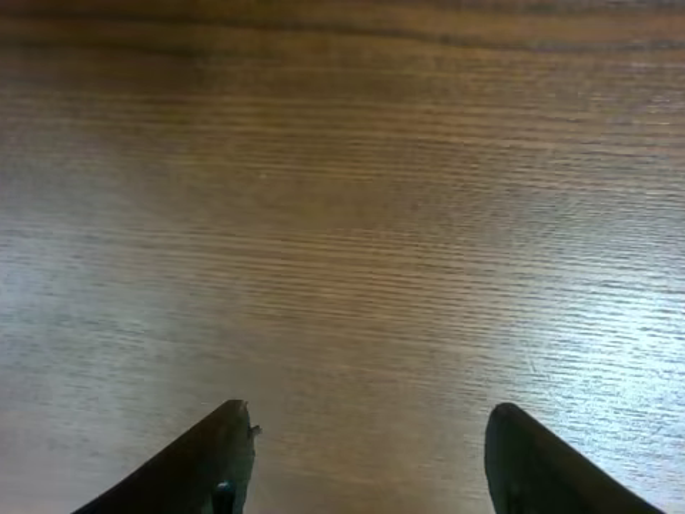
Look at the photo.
In this picture, how far from the camera is the surface at 316,326?
7.1 inches
Camera-to-surface at 620,279 range?
6.0 inches
Determine whether the surface at 364,324 is located at a distance greater than 3 inches from the camera.
Yes
